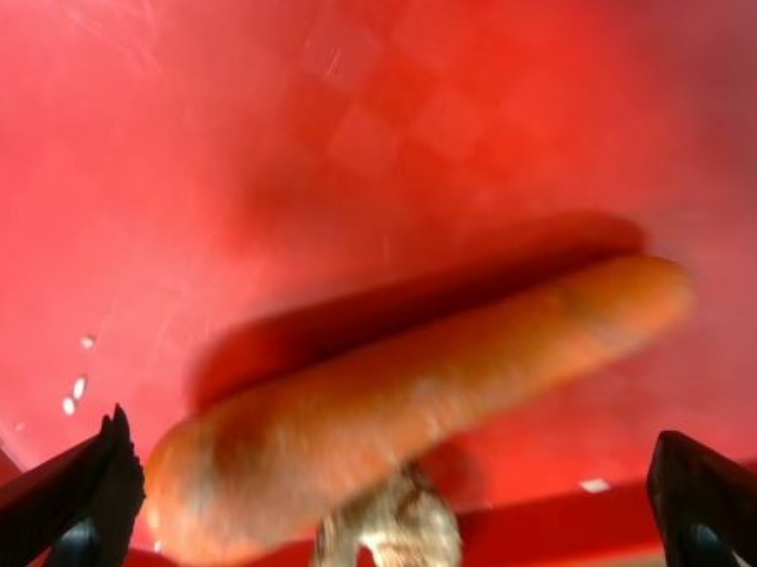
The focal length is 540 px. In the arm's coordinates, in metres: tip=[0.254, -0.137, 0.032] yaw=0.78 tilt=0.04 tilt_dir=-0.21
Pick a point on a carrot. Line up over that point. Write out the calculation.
Carrot: at (426, 391)
Where the gripper would land: (388, 388)
Error right in the picture ≈ 0.008 m
Error up in the picture ≈ -0.001 m
Picture right, in the arm's axes = (cos(yaw), sin(yaw)) = (cos(0.78), sin(0.78)) = (0.711, 0.703)
Picture up, in the arm's axes = (-sin(yaw), cos(yaw)) = (-0.703, 0.711)
Move = error right × picture right + error up × picture up = 0.008 × (0.711, 0.703) + (-0.001) × (-0.703, 0.711) = (0.006, 0.005) m
Goal = tip + move = (0.254, -0.137) + (0.006, 0.005) = (0.260, -0.132) m
Distance to move = √(0.006² + 0.005²) = 0.008 m
Lined up before the move (within 0.02 m)? 0.008 < 0.02, so yes
